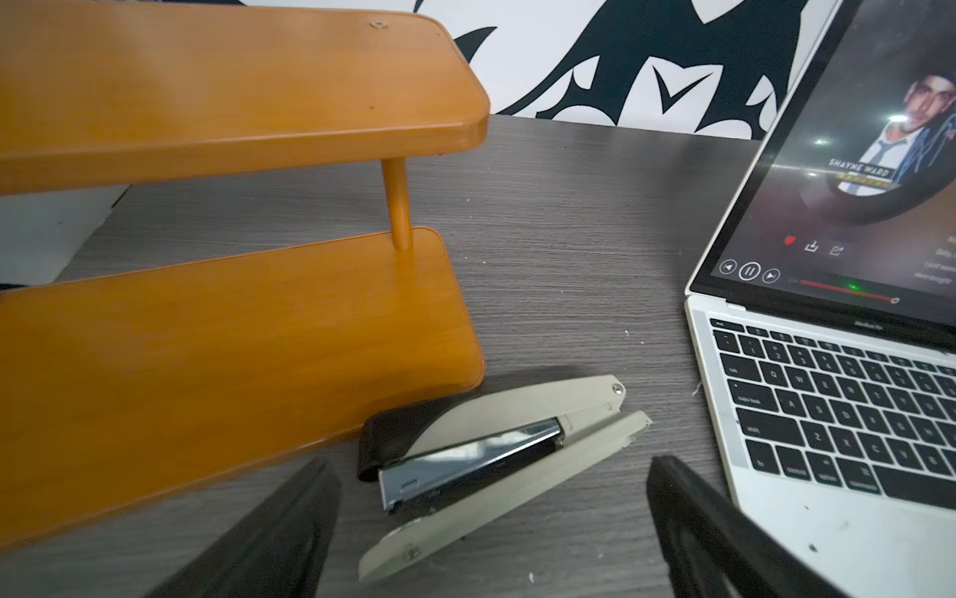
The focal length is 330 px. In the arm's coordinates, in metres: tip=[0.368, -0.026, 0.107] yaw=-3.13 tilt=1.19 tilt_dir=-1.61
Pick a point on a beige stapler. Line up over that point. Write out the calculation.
Beige stapler: at (496, 456)
Spot straight below the gripper: (469, 516)
Gap right in the image ~ 0.012 m
Gap up in the image ~ 0.024 m
Image right, in the arm's axes = (cos(yaw), sin(yaw)) = (cos(-3.13), sin(-3.13)) = (-1.000, -0.012)
Image up, in the arm's axes = (-sin(yaw), cos(yaw)) = (0.012, -1.000)
Move = gap right * image right + gap up * image up = 0.012 * (-1.000, -0.012) + 0.024 * (0.012, -1.000) = (-0.012, -0.024) m
Target = tip + move = (0.368, -0.026) + (-0.012, -0.024) = (0.356, -0.050) m
Length of the move = sqrt((-0.012)**2 + (-0.024)**2) = 0.027 m
Lined up before the move (within 0.02 m)? 0.027 >= 0.02, so no
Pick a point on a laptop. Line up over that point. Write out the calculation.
Laptop: at (827, 414)
Spot straight below the gripper: (469, 516)
Gap right in the image ~ 0.242 m
Gap up in the image ~ 0.061 m
Image right, in the arm's axes = (cos(yaw), sin(yaw)) = (cos(-3.13), sin(-3.13)) = (-1.000, -0.012)
Image up, in the arm's axes = (-sin(yaw), cos(yaw)) = (0.012, -1.000)
Move = gap right * image right + gap up * image up = 0.242 * (-1.000, -0.012) + 0.061 * (0.012, -1.000) = (-0.241, -0.064) m
Target = tip + move = (0.368, -0.026) + (-0.241, -0.064) = (0.127, -0.090) m
Length of the move = sqrt((-0.241)**2 + (-0.064)**2) = 0.249 m
Lined up before the move (within 0.02 m)? 0.249 >= 0.02, so no
